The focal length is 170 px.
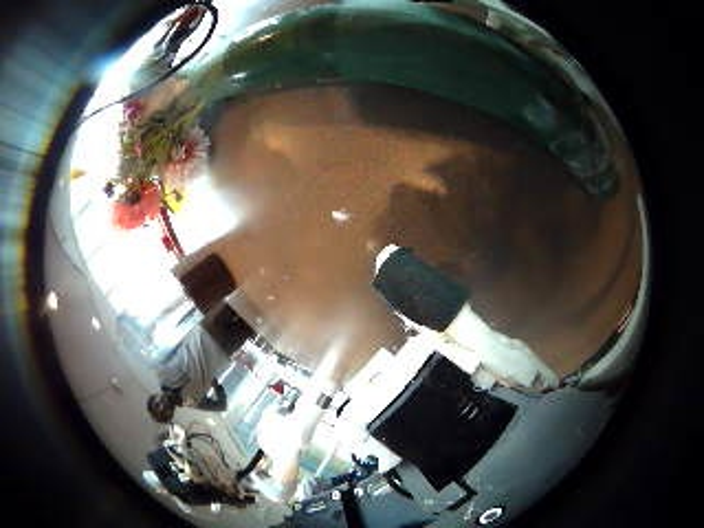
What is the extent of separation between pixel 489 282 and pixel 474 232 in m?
0.035

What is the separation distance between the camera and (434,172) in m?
0.066

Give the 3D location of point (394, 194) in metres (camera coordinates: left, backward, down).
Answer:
(-0.025, -0.080, -0.034)

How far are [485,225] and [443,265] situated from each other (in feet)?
0.106

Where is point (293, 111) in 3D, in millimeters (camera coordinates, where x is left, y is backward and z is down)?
(31, -74, -88)

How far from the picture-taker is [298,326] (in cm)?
24.8

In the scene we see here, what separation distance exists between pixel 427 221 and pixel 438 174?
24mm

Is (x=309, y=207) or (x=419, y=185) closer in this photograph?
(x=419, y=185)

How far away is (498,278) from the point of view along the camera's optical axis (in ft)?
0.245

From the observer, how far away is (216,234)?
216 mm

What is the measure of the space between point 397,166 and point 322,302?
14.2 cm

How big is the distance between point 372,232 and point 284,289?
0.463ft

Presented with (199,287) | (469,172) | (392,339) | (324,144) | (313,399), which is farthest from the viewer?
(313,399)

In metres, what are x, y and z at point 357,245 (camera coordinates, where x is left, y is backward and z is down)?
(-0.007, -0.109, -0.010)

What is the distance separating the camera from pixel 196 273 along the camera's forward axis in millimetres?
225

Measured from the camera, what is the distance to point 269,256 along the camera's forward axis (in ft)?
0.555

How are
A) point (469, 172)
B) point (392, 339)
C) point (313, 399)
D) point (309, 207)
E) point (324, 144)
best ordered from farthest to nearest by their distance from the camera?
point (313, 399)
point (392, 339)
point (309, 207)
point (324, 144)
point (469, 172)

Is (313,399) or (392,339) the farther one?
(313,399)

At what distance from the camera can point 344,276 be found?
13.1cm

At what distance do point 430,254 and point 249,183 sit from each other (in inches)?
5.88

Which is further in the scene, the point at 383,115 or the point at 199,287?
the point at 199,287

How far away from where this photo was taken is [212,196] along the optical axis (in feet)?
0.546

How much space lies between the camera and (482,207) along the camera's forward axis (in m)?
0.063
